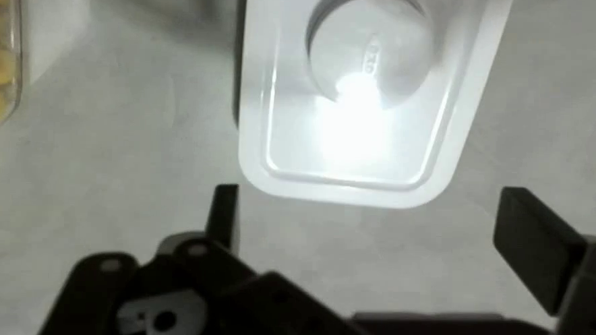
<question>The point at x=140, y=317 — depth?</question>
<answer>11.0 centimetres</answer>
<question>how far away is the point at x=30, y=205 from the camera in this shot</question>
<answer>28.9 centimetres</answer>
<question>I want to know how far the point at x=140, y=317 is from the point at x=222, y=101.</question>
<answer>16.8 centimetres</answer>
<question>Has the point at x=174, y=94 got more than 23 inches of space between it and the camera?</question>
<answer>no</answer>
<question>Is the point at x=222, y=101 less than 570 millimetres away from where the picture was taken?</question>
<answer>yes</answer>
